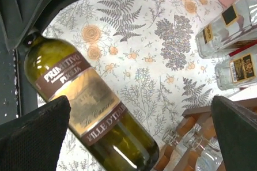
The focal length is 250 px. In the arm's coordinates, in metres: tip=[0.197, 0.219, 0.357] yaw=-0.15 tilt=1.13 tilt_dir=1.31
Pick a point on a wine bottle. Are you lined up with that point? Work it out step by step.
Wine bottle: at (87, 108)
Going straight down, the gripper lands at: (115, 116)
Error right in the image ≈ -0.033 m
Error up in the image ≈ 0.009 m
Image right, in the arm's axes = (cos(yaw), sin(yaw)) = (cos(-0.15), sin(-0.15)) = (0.989, -0.149)
Image up, in the arm's axes = (-sin(yaw), cos(yaw)) = (0.149, 0.989)
Move = error right × image right + error up × image up = -0.033 × (0.989, -0.149) + 0.009 × (0.149, 0.989) = (-0.031, 0.014) m
Target = tip + move = (0.197, 0.219) + (-0.031, 0.014) = (0.166, 0.233) m
Distance to move = √((-0.031)² + 0.014²) = 0.034 m
Lined up (within 0.02 m)? 0.034 ≥ 0.02, so no
